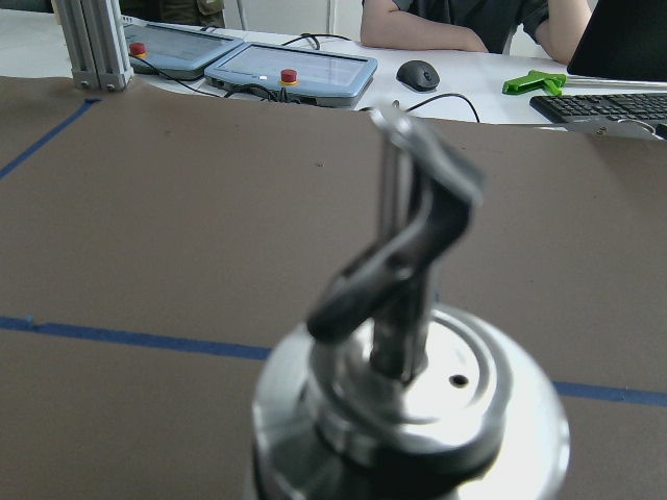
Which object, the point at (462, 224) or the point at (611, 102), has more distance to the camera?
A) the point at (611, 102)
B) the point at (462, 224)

A

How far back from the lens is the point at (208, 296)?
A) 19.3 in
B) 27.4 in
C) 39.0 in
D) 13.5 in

D

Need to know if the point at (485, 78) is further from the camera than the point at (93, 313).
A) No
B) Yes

B

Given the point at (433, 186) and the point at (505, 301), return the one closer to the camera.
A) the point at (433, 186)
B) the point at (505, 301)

A

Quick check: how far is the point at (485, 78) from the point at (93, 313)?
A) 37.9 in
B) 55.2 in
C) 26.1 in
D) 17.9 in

A

